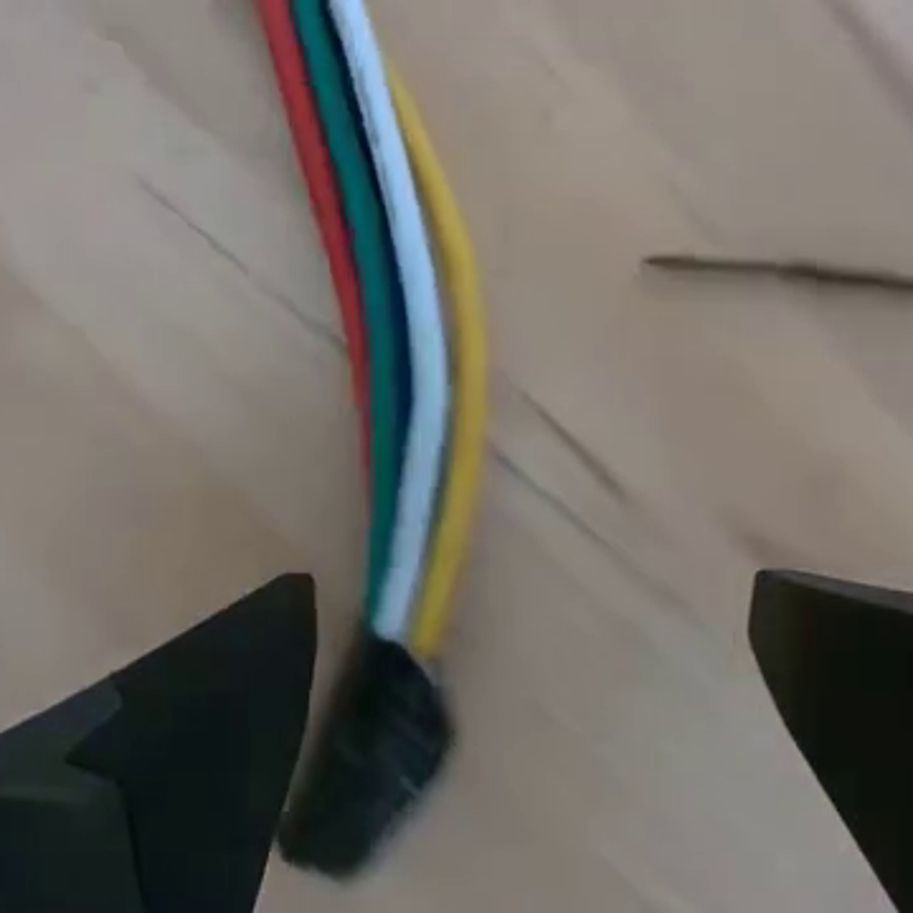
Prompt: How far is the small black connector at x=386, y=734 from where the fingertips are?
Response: approximately 39 millimeters

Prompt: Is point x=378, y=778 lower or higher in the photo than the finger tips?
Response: lower

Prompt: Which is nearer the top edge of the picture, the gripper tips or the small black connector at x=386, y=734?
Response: the gripper tips

